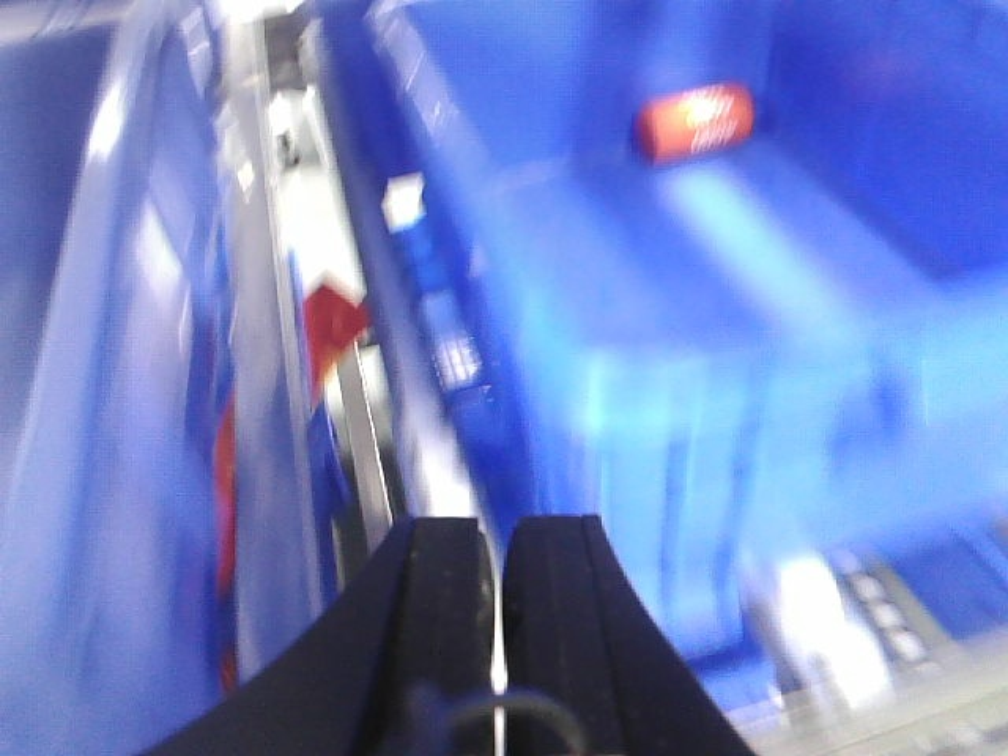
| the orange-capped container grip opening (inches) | 1.9 |
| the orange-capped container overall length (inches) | 3.7 |
